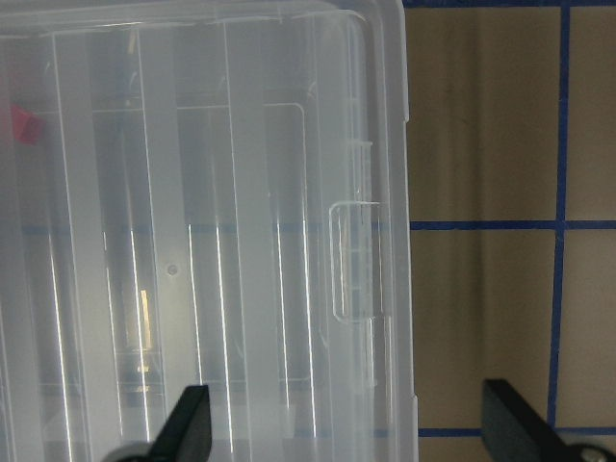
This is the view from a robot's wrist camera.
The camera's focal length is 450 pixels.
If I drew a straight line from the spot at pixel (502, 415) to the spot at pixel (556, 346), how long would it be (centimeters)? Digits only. 44.7
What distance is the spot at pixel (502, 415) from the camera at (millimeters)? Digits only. 129
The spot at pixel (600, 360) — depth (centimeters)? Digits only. 50.8
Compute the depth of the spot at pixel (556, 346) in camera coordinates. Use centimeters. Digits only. 50.7
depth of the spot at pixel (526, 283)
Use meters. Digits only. 0.502
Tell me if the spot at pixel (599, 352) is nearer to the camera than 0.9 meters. Yes
